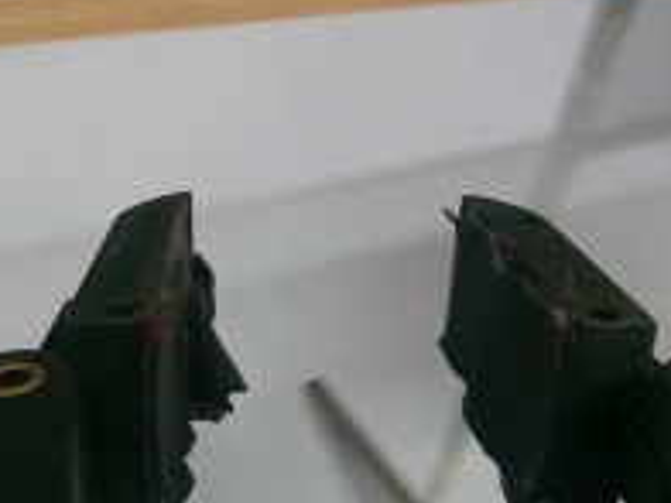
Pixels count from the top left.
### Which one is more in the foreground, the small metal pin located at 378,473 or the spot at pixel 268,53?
The small metal pin located at 378,473.

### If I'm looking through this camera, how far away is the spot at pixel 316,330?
Approx. 25.4 cm.

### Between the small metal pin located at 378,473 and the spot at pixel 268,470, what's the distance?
Approx. 3.3 cm.

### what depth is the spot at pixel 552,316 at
Approx. 8.0 cm.

